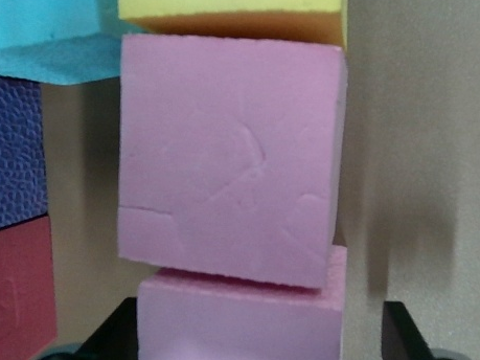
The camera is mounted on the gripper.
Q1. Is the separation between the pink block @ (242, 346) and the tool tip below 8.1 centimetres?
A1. Yes

